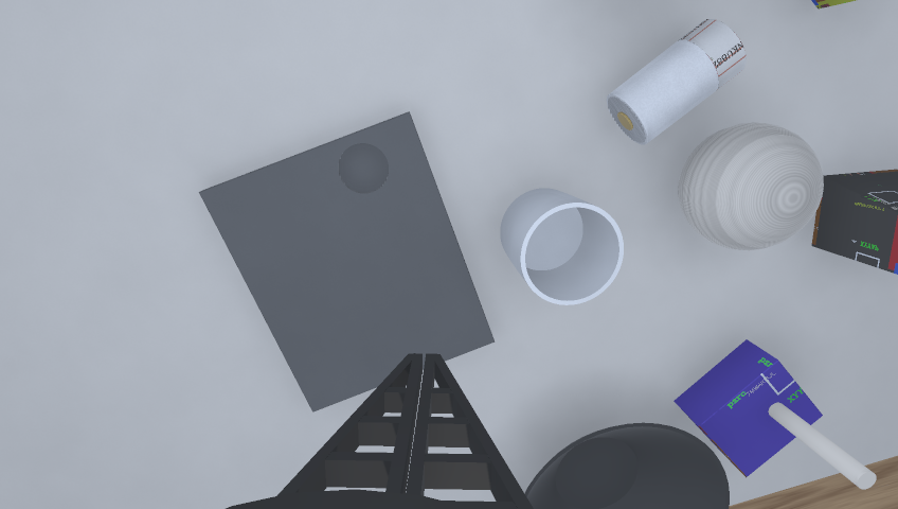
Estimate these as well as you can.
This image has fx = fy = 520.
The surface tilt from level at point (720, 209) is 54°.
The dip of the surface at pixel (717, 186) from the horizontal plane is 61°.
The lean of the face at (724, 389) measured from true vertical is 0°.
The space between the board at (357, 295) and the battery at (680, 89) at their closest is 10 cm.
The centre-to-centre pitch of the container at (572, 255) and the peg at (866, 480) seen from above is 18 cm.
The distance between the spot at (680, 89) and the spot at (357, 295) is 20 cm.
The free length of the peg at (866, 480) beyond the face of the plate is 6 cm.
